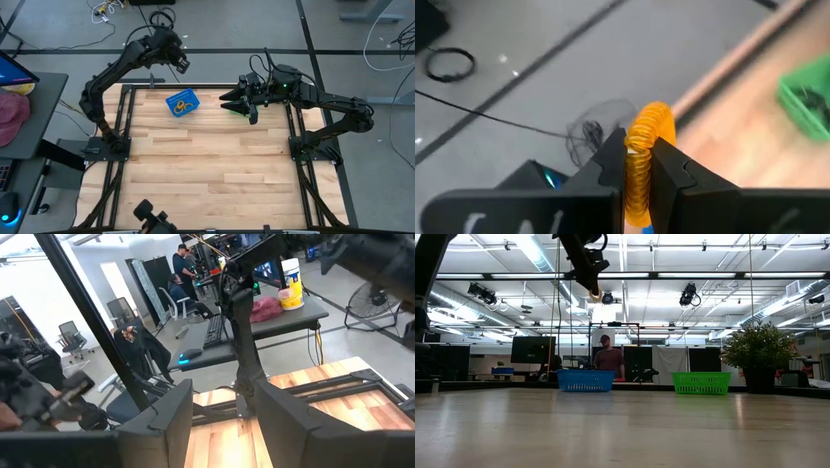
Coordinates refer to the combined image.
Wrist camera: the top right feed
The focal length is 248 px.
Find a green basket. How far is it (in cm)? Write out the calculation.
Position in the image: (817, 98)
Endpoints: (815, 60), (815, 139)
Apparent size = 139 - 60 = 79 px
True size: about 12.1 cm
Depth = focal length * true size / apparent size = 248 * 12.1 / 79 = 38.0 cm
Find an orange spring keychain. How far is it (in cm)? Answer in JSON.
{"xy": [647, 142], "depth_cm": 8.7}
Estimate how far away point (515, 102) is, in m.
1.53
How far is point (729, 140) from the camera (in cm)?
40.6
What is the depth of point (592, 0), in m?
1.79
